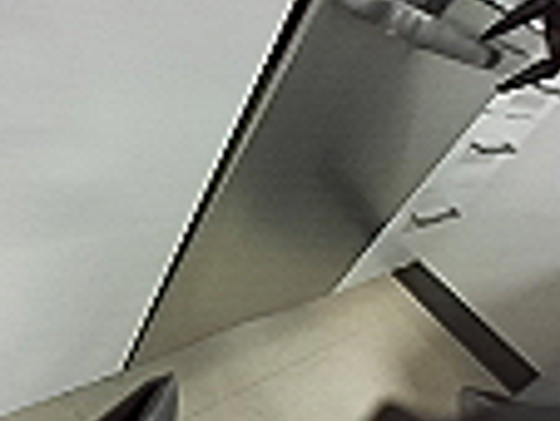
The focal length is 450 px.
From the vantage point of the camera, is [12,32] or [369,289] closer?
[12,32]

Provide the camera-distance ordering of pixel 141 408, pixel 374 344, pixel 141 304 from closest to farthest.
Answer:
1. pixel 141 408
2. pixel 141 304
3. pixel 374 344

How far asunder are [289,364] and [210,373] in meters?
0.216

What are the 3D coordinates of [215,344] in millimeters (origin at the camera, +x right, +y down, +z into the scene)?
(-152, 312, 1050)

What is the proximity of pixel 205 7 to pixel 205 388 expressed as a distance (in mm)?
806

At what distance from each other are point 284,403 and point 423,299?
0.759m

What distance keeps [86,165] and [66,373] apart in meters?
0.437

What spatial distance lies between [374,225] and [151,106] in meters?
0.736

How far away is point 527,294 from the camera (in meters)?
1.387

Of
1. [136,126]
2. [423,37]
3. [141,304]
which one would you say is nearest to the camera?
[136,126]

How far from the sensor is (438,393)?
1289 millimetres

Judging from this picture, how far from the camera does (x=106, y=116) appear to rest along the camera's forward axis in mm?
390

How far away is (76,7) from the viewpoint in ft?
1.030

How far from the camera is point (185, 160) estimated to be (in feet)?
1.606

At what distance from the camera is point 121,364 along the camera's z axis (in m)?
0.773

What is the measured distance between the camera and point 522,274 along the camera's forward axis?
54.64 inches

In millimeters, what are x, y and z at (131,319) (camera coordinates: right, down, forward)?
(-235, 172, 697)

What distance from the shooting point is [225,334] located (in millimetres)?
1084

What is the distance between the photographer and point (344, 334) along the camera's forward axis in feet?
4.232

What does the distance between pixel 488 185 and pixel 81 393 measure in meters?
1.218

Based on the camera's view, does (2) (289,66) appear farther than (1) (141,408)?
Yes

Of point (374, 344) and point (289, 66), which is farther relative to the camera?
point (374, 344)

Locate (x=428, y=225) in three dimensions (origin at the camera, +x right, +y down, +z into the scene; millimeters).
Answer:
(437, 43, 1382)
